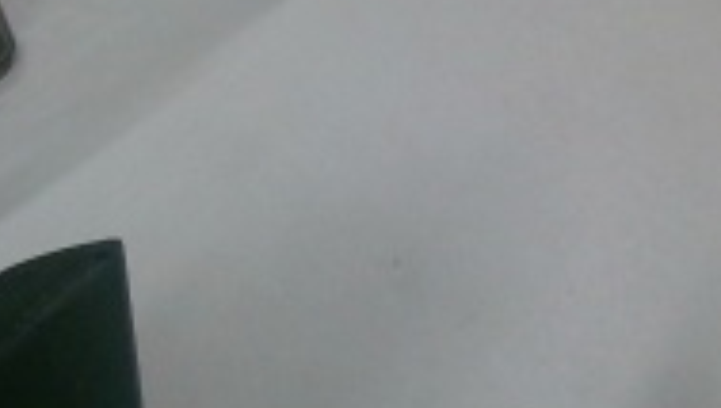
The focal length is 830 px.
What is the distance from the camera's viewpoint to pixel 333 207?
6.62 inches

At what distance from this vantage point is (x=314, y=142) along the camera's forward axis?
17.9 centimetres

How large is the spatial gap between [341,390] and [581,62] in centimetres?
10.1

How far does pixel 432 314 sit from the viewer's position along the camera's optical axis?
153 millimetres

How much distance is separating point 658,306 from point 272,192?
0.261ft

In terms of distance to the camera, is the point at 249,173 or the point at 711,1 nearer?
the point at 249,173

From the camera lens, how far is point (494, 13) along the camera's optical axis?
205 millimetres

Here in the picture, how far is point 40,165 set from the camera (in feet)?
0.573

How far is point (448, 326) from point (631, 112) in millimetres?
72

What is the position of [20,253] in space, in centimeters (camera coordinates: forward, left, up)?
(16.2, 6.3, -0.9)

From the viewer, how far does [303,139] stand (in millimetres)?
179

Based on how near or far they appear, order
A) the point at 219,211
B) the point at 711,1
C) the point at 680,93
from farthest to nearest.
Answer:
the point at 711,1 > the point at 680,93 > the point at 219,211

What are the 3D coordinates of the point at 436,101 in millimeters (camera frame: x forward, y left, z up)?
(187, -18, 23)

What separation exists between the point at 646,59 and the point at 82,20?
0.442ft

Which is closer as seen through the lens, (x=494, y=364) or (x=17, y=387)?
(x=17, y=387)

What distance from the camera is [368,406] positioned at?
14.2cm

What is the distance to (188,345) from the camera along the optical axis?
0.489 ft

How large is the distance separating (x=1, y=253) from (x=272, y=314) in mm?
52

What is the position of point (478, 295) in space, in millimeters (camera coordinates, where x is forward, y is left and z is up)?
(155, -23, -17)

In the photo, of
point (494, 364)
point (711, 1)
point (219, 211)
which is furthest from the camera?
point (711, 1)

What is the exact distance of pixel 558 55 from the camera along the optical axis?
19.6 centimetres

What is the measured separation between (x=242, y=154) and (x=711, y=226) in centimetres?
9.9

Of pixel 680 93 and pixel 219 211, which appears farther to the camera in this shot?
pixel 680 93
